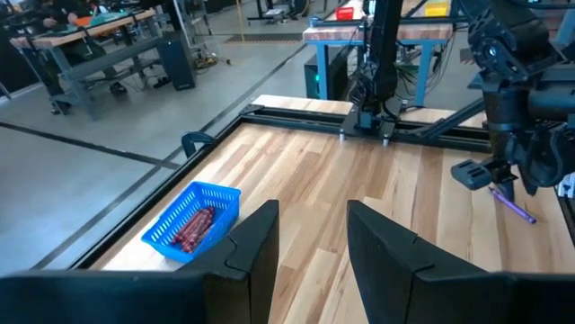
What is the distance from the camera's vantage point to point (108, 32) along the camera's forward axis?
10.729ft

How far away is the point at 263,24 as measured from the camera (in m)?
5.873

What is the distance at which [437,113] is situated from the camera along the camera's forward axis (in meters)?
0.761

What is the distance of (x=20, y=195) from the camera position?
2219mm

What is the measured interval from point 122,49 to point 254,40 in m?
2.510

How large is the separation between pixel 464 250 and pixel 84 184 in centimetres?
257.7

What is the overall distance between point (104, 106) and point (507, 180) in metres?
4.021

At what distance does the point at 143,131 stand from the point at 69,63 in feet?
3.380

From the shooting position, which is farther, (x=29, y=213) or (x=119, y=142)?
(x=119, y=142)

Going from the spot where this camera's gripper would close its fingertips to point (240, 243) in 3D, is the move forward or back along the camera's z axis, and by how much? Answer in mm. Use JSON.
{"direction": "back", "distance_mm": 39}

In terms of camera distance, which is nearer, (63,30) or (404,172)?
(404,172)

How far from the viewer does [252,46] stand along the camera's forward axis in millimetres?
4850

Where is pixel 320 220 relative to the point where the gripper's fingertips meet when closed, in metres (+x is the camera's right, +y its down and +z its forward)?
(0.047, 0.084, 0.423)

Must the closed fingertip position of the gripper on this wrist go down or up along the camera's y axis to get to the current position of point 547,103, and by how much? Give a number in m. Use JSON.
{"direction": "up", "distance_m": 0.091}

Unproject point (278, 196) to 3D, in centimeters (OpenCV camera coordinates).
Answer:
(-2.3, 6.6, 59.9)

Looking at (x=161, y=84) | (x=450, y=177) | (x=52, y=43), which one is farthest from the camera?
(x=161, y=84)

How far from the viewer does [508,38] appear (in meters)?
0.359

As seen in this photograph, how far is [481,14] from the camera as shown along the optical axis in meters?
0.380

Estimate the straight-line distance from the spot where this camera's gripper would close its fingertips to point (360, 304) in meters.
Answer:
0.352

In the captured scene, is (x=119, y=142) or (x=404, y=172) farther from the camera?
(x=119, y=142)

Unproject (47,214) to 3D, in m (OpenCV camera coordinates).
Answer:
(-1.682, 0.349, 2.000)

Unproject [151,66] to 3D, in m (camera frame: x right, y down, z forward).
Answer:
(-1.896, -1.349, 3.979)

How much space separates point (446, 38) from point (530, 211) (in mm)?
1211

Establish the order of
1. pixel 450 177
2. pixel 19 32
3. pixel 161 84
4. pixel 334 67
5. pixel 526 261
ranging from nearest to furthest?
pixel 526 261 → pixel 450 177 → pixel 334 67 → pixel 19 32 → pixel 161 84

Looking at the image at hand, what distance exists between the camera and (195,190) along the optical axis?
0.575 m

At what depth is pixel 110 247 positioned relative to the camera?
54.0 cm

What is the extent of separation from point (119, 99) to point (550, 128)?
4126 millimetres
